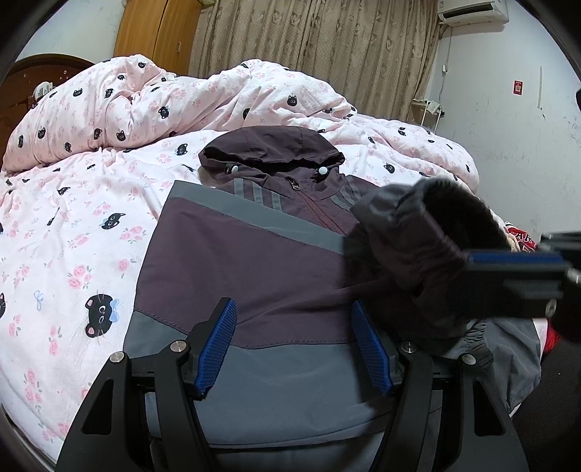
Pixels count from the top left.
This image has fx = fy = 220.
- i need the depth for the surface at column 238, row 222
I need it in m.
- 0.154 meters
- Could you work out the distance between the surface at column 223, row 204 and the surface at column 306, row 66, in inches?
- 81.6 inches
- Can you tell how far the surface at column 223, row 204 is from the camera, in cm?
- 16.4 centimeters
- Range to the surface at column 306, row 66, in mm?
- 1513 millimeters
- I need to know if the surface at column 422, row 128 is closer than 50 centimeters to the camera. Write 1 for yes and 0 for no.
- 0
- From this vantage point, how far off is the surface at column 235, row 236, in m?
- 0.145 meters
